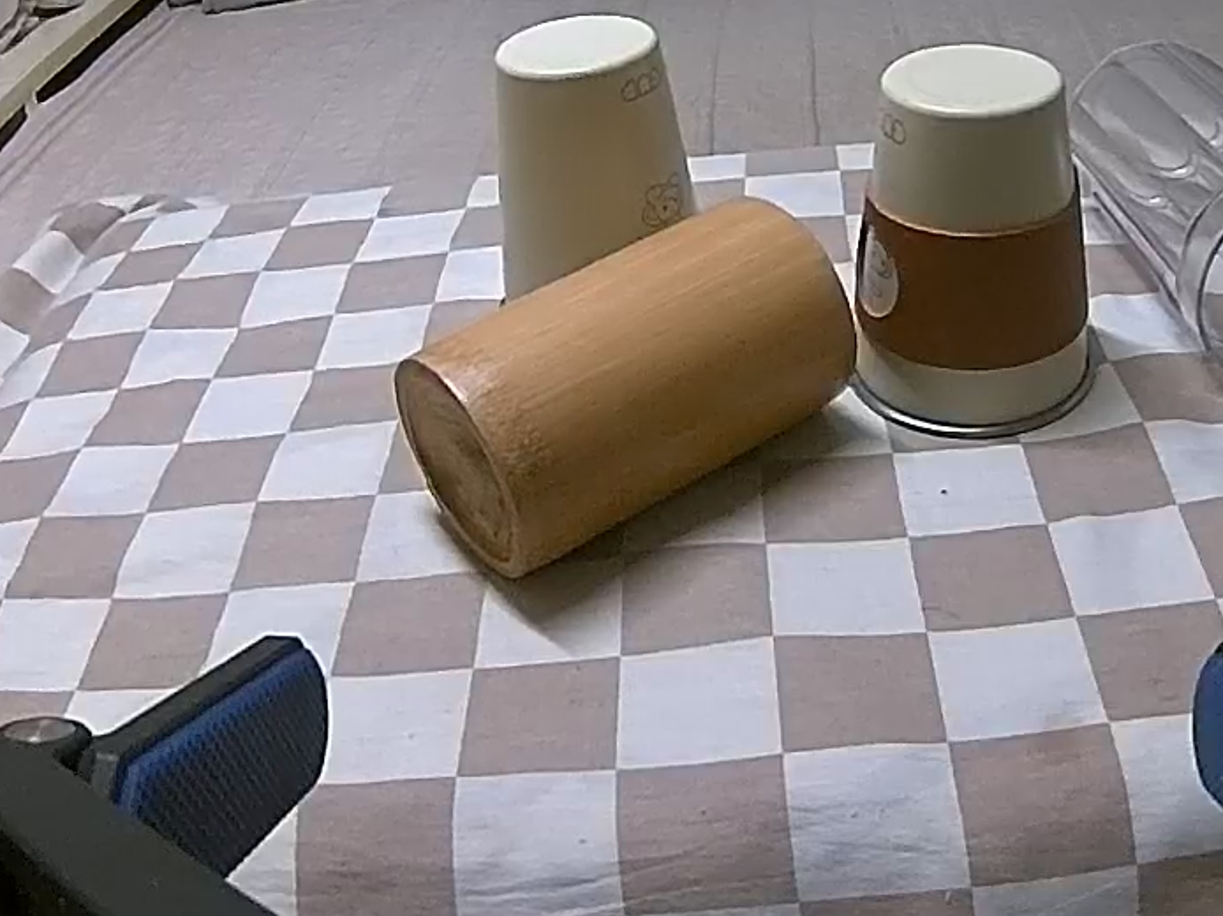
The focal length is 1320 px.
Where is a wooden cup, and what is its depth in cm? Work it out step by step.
Pixel: (670, 358)
Opposite edges: (429, 484), (834, 273)
Size in the image = √((834 - 429)² + (484 - 273)²) = 457 px
Physical size ≈ 13.1 cm
Depth = focal length · physical size / size in the image = 1320 · 13.1 / 457 = 37.8 cm
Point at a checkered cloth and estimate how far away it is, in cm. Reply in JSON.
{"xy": [846, 731], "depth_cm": 30.7}
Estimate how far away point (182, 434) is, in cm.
42.6
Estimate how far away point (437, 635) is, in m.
0.344
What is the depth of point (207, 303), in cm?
49.6
